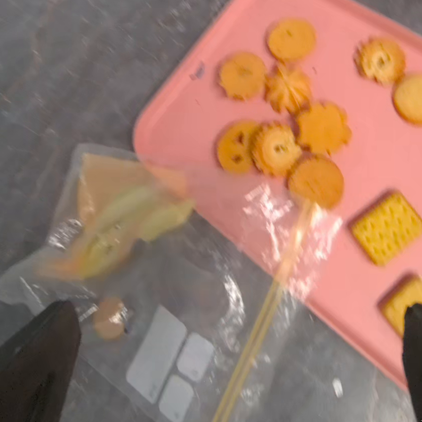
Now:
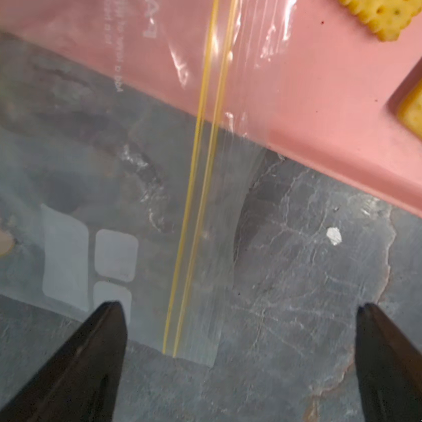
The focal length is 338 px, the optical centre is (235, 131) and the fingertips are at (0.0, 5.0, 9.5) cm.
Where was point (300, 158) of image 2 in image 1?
[327, 321]
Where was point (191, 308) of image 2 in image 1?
[234, 412]
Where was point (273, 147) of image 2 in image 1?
[313, 310]
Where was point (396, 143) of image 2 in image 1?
[380, 327]
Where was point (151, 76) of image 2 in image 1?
[258, 248]
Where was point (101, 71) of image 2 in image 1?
[231, 240]
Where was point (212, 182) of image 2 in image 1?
[271, 323]
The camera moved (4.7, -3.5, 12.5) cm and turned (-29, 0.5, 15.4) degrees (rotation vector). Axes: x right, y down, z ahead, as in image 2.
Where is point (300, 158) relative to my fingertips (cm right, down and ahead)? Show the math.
Match in image 1: (327, 321)
Lens distortion: small, but non-square pixels can throw off triangulation
Depth ≈ 13.1 cm
Right of the camera = (x - centre x) * depth / focal length = (300 - 235) * 13.1 / 338 = 2.5 cm
Down from the camera = (y - centre y) * depth / focal length = (158 - 131) * 13.1 / 338 = 1.0 cm
Offset = (right, down, depth) - fingertips = (2.5, 1.0, 13.1) - (0.0, 5.0, 9.5) = (2.5, -4.0, 3.6) cm
Between the fingers? no
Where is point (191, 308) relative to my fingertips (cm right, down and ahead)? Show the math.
Match in image 1: (234, 412)
Lens distortion: small
With the camera's turn undone = (234, 412) rotated by (29, -0.5, -15.4) degrees = (270, 190)
Disparity in y = 190 - 308 = -118 px
Pixels from centre = 190 - 131 = 59 px
Depth = (focal length * move down - pixels from centre * move ahead) / disparity = (338 * (-3.5) - 59 * 12.5) / (-118) = (-1183 - 737.5) / (-118) = -1920.5 / (-118) = 16.3 cm
Right of the camera ≈ -2.1 cm
Down from the camera ≈ 8.0 cm
Offset = (right, down, depth) - fingertips = (-2.1, 8.0, 16.3) - (0.0, 5.0, 9.5) = (-2.1, 3.0, 6.8) cm
Between the fingers? no
